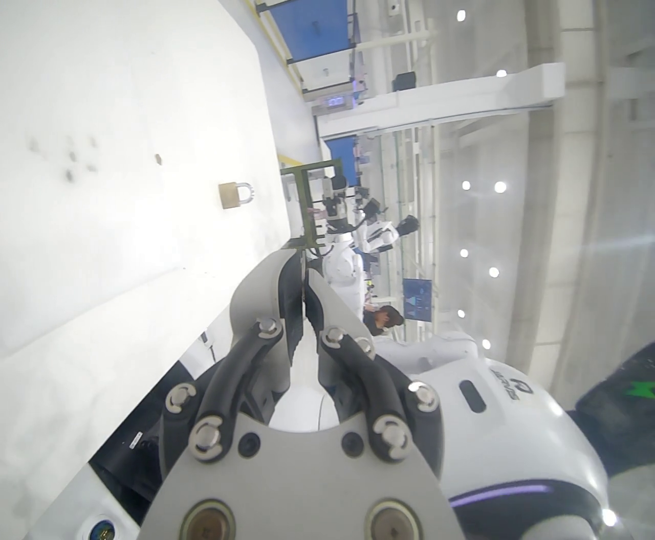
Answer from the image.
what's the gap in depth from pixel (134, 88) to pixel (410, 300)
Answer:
475 cm
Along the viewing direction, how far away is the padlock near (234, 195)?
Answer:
44 cm
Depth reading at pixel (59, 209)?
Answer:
18 cm
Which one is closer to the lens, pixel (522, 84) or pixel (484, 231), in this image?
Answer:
pixel (522, 84)
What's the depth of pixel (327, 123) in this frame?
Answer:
446 cm
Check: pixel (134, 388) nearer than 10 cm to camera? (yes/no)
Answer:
no
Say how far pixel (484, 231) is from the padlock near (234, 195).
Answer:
507 cm
